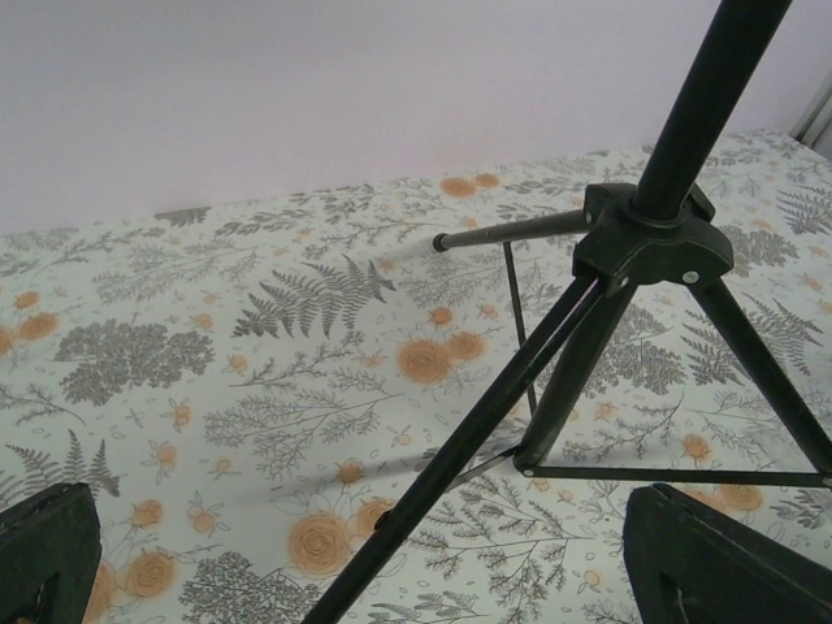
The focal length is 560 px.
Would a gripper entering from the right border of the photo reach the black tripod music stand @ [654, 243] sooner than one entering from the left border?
yes

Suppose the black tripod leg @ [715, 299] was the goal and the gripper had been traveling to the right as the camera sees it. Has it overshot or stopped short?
stopped short

